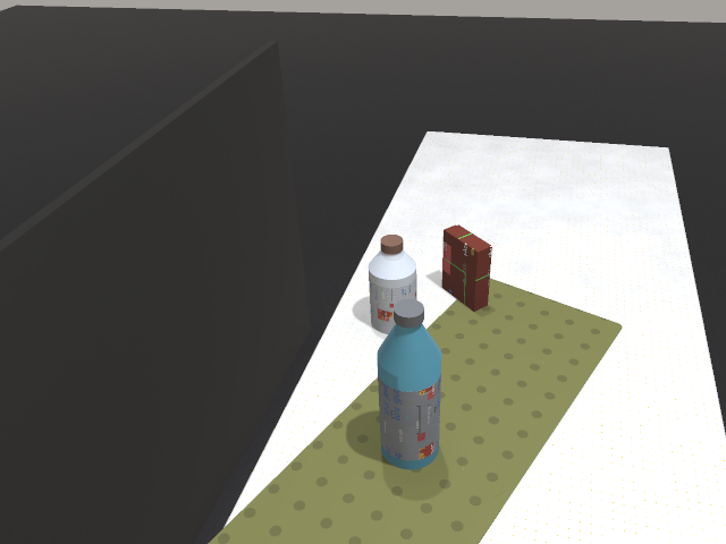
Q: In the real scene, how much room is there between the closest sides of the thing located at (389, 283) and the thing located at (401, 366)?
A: Roughly 167 millimeters
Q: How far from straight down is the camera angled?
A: Roughly 55°
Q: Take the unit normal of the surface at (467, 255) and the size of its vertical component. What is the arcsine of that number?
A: Roughly 0°
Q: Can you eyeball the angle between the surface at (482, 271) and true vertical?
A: Roughly 0°
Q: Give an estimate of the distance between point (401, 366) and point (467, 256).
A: Roughly 312 millimeters
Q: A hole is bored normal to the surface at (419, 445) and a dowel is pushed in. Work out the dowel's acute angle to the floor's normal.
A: Roughly 90°
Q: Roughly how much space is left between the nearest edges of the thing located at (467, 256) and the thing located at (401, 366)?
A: Roughly 233 millimeters
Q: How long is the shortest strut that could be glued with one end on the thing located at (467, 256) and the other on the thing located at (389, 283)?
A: Roughly 71 millimeters
